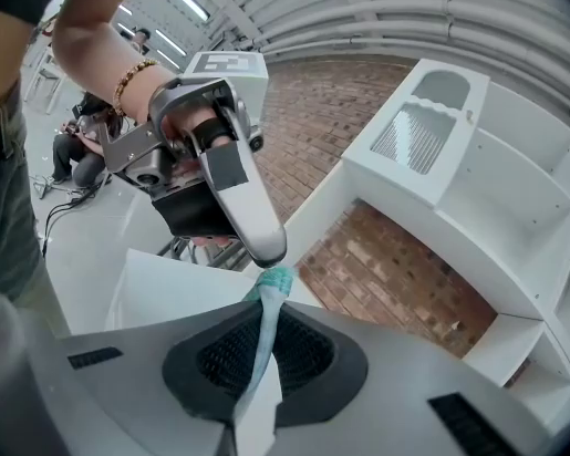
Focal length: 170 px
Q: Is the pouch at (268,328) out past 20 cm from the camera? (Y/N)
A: N
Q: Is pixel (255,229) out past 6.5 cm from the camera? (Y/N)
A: Y
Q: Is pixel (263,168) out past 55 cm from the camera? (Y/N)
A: Y
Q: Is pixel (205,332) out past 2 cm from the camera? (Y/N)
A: Y
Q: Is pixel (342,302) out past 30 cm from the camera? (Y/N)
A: Y
